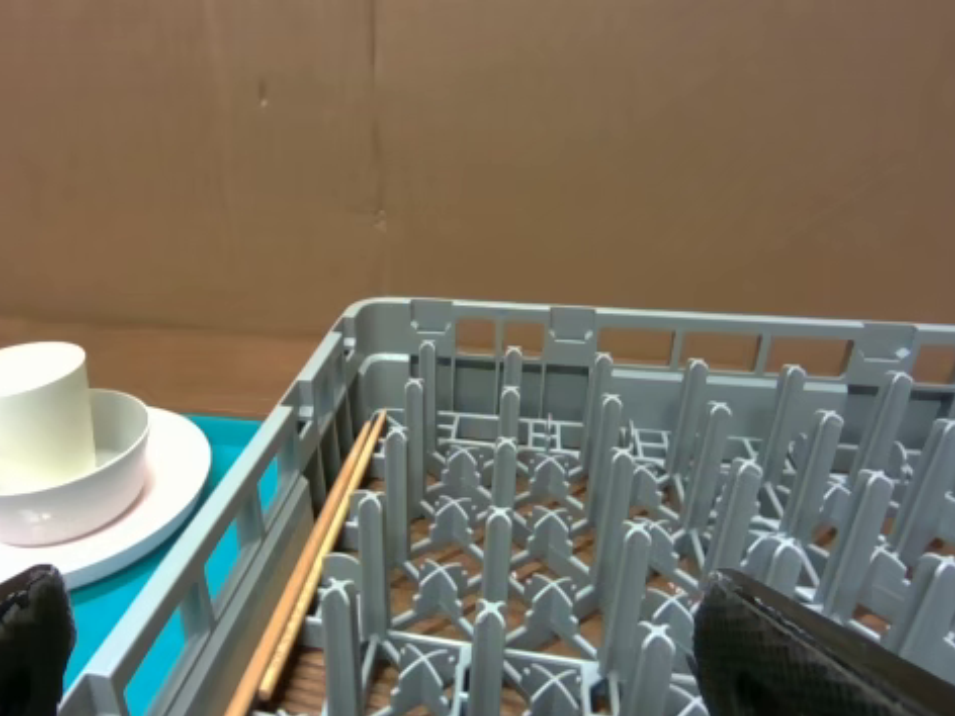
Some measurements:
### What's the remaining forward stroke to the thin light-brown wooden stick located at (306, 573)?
about 7.0 in

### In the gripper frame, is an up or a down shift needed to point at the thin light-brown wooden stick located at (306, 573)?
down

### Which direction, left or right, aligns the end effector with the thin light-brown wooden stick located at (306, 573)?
left

